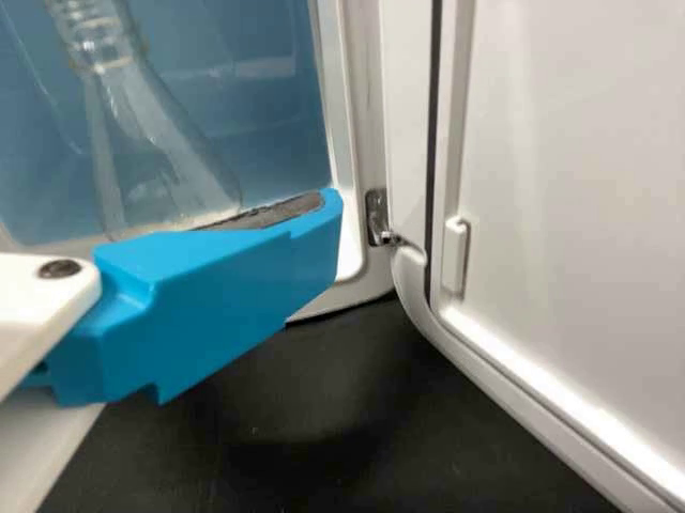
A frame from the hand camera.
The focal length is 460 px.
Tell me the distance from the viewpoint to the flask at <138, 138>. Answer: 238 millimeters.
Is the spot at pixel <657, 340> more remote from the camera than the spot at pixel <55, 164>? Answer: No.
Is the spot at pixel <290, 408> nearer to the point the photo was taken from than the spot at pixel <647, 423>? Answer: No.
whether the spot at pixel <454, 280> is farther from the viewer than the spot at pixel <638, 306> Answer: Yes.
